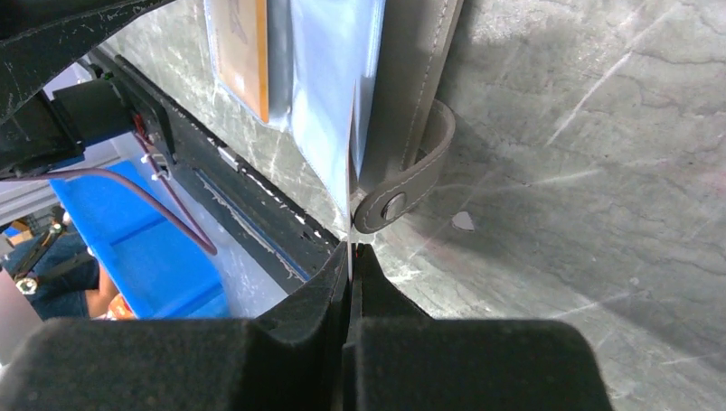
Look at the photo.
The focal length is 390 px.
What's the depth to the point at 405,88? -> Somewhere near 0.138 metres.
Can you tell how far the point at 602,279 is from the camera? -> Estimated at 0.120 metres.
How far is it from the point at 311,135 over to the point at 602,279? -> Somewhere around 0.126 metres.
Check whether the point at 257,195 lies at a greater depth than the point at 311,135. -> Yep.
